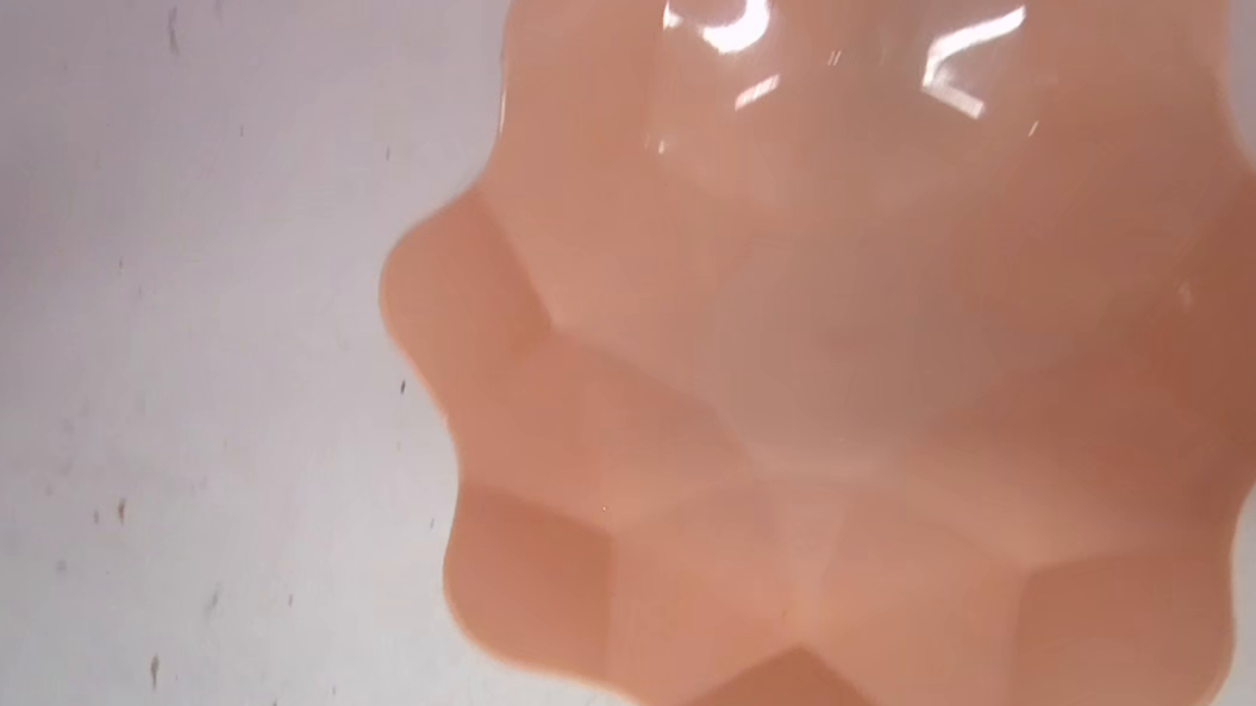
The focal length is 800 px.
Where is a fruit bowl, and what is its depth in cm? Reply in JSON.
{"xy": [870, 320], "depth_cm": 27.1}
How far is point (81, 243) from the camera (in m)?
0.360
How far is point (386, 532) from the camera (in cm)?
30.6
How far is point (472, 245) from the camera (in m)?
0.258
